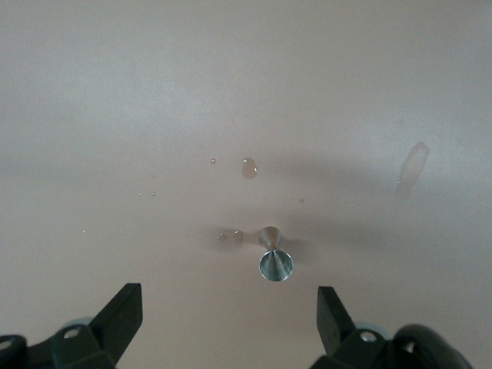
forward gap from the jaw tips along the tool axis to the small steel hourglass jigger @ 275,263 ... 264 mm.
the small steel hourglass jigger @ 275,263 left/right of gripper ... Right.
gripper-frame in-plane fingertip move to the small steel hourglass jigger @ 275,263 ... 49 mm to the right / 71 mm down.
